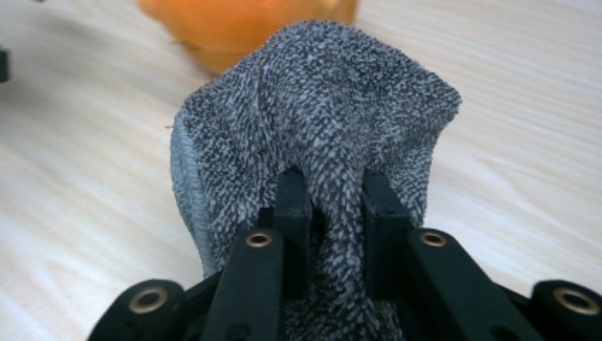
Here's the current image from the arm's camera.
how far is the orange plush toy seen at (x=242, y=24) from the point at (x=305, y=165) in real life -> That's roughly 12.3 centimeters.
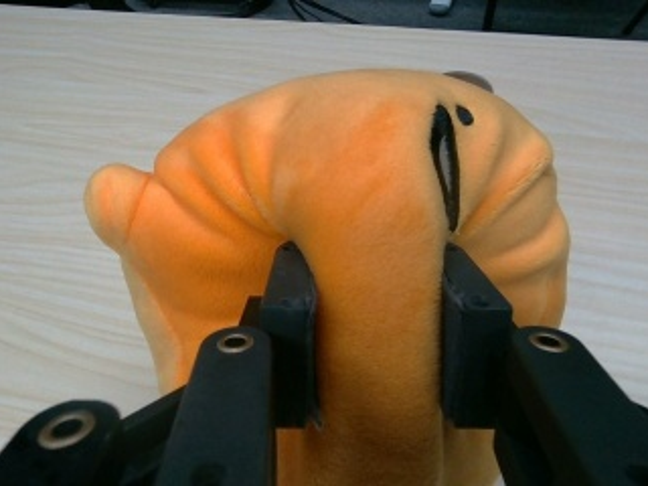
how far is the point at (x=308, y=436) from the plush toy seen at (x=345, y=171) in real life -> That's roughly 5.2 centimeters.
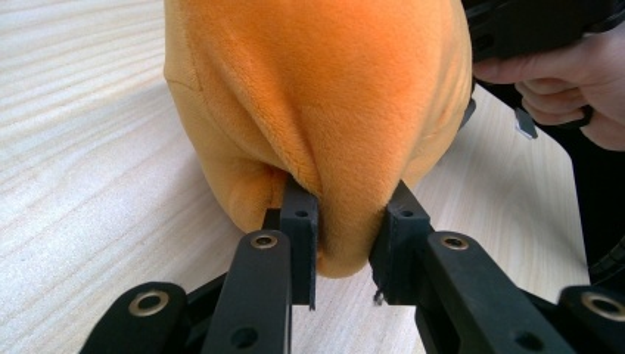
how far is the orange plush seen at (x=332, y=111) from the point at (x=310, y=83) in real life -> That's roughly 0.9 centimeters.
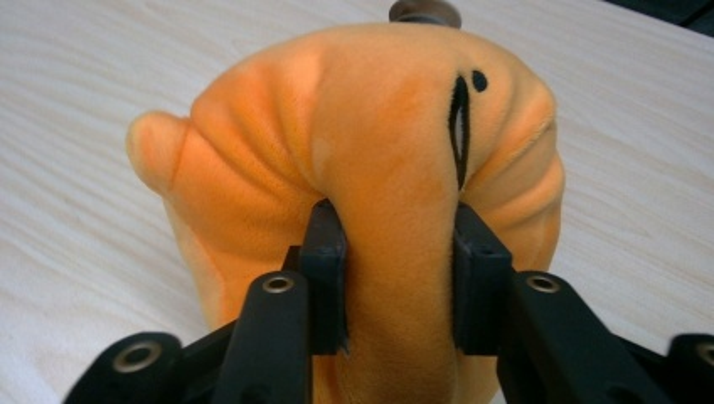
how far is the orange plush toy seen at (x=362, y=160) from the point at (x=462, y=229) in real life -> That's roughly 2.7 centimeters.
